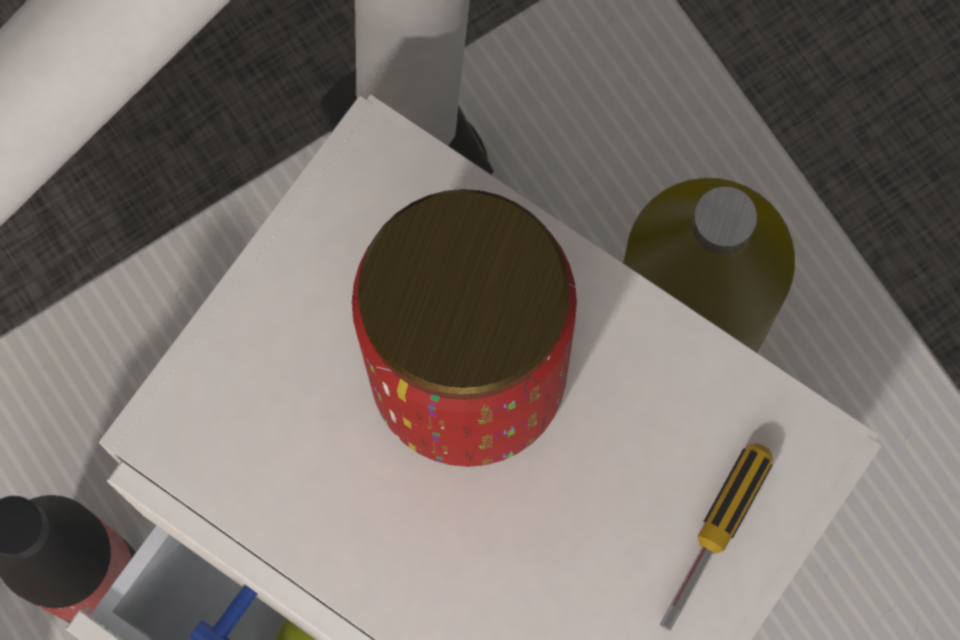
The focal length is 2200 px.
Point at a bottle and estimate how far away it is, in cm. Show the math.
Position in the image: (58, 554)
Edges: (17, 595), (83, 506)
Span in the image = √((83 - 17)² + (595 - 506)²) = 111 px
Physical span ≈ 5.9 cm
Distance = focal length · physical span / span in the image = 2200 · 5.9 / 111 = 116.9 cm
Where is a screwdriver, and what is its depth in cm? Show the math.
Position in the image: (724, 519)
Edges: (665, 627), (763, 446)
Span in the image = √((763 - 665)² + (627 - 446)²) = 206 px
Physical span ≈ 9.1 cm
Distance = focal length · physical span / span in the image = 2200 · 9.1 / 206 = 97.2 cm
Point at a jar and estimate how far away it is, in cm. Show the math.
Position in the image: (465, 326)
Edges: (362, 355), (576, 298)
Span in the image = √((576 - 362)² + (355 - 298)²) = 221 px
Physical span ≈ 8.7 cm
Distance = focal length · physical span / span in the image = 2200 · 8.7 / 221 = 86.6 cm
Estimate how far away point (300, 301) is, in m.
1.01
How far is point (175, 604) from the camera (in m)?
1.21
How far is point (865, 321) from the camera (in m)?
1.37
